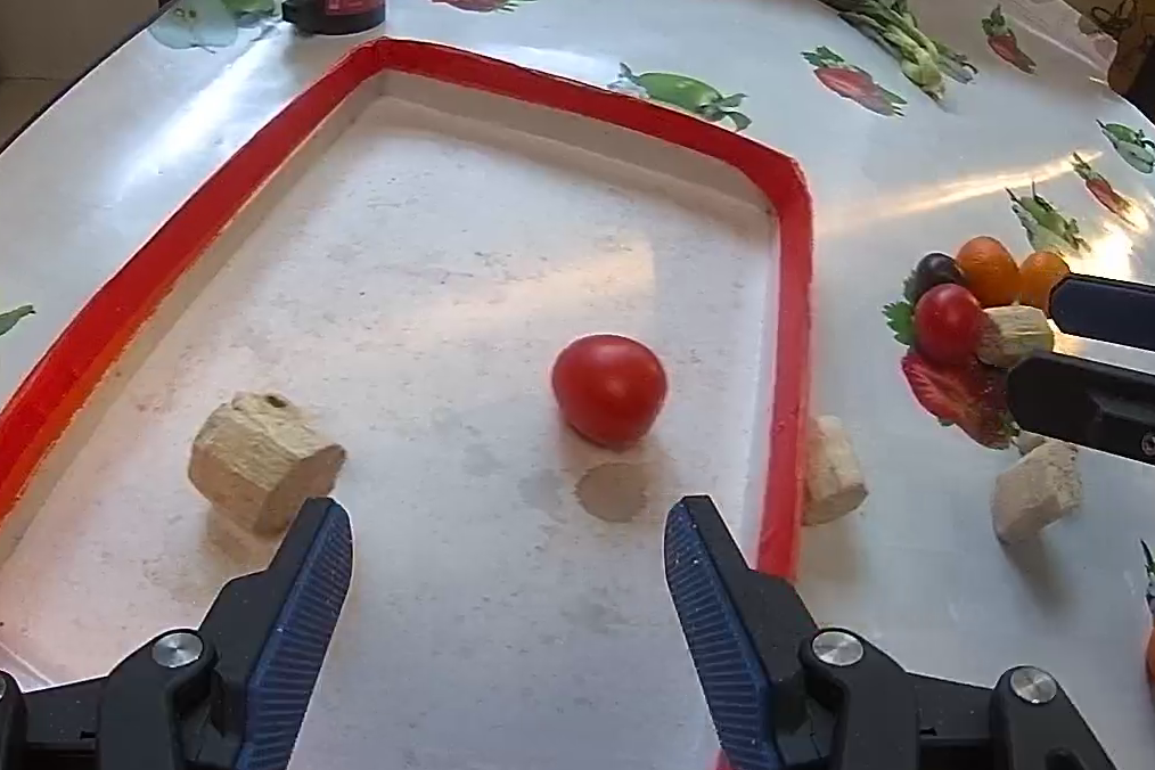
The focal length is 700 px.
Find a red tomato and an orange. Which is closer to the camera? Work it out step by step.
Red tomato: pixel (607, 377), depth ≈ 19.5 cm
Orange: pixel (986, 264), depth ≈ 26.5 cm
Compare the depths: 19.5 < 26.5
Answer: red tomato
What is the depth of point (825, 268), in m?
0.284
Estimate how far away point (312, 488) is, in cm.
17.1
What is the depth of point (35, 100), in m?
1.573
